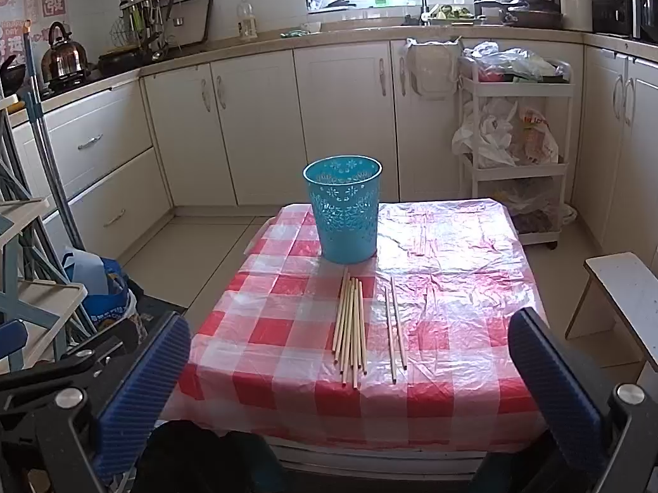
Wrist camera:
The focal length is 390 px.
The white cart would fall on which page of a book spread, left or right, if the image is printed mirrored?
Left.
The white cart lands on which side, left or right, if the image is flipped side-to-side?
Left.
